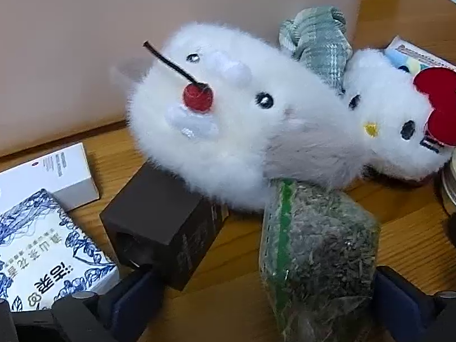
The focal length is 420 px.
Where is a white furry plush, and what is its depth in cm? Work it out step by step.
Location: (301, 133)
Edge pixels: (153, 64), (338, 187)
Apparent size = sqrt((338 - 153)^2 + (187 - 64)^2) = 222 px
Real size: about 8.2 cm
Distance = focal length * real size / apparent size = 420 * 8.2 / 222 = 15.5 cm
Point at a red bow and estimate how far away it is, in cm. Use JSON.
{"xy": [447, 123], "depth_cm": 16.7}
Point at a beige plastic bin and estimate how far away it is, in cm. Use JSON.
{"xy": [21, 22], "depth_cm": 15.9}
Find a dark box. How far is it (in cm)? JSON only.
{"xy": [161, 225], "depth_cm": 14.5}
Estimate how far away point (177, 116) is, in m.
0.141
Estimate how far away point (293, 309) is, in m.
0.121
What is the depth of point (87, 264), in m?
0.143
